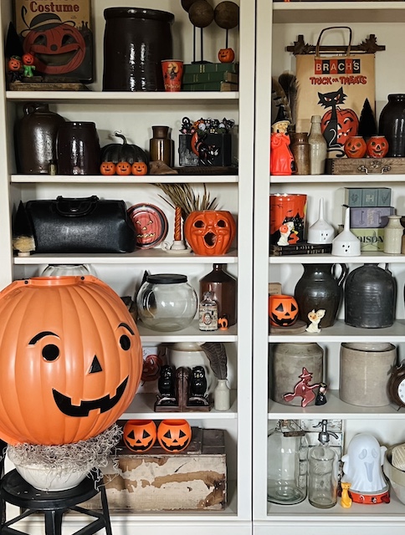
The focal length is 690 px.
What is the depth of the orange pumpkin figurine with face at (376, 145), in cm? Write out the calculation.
Edges: (377, 135), (377, 158)
True span parallel to the image plane ≈ 8.9 cm
Span in the image = 158 - 135 = 23 px
Depth = focal length * true span / span in the image = 690 * 8.9 / 23 = 267.0 cm
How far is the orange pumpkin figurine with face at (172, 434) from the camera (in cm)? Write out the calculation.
Edges: (156, 435), (191, 435)
True span parallel to the image plane ≈ 13.9 cm
Span in the image = 191 - 156 = 35 px
Depth = focal length * true span / span in the image = 690 * 13.9 / 35 = 274.0 cm
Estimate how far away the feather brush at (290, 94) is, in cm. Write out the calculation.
Edges: (279, 75), (295, 124)
True span parallel to the image plane ≈ 20.8 cm
Span in the image = sqrt((295 - 279)^2 + (124 - 75)^2) = 52 px
Depth = focal length * true span / span in the image = 690 * 20.8 / 52 = 276.0 cm
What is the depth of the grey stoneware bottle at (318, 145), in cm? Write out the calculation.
Edges: (316, 115), (319, 175)
True span parallel to the image plane ≈ 22.9 cm
Span in the image = sqrt((319 - 316)^2 + (175 - 115)^2) = 60 px
Depth = focal length * true span / span in the image = 690 * 22.9 / 60 = 263.3 cm
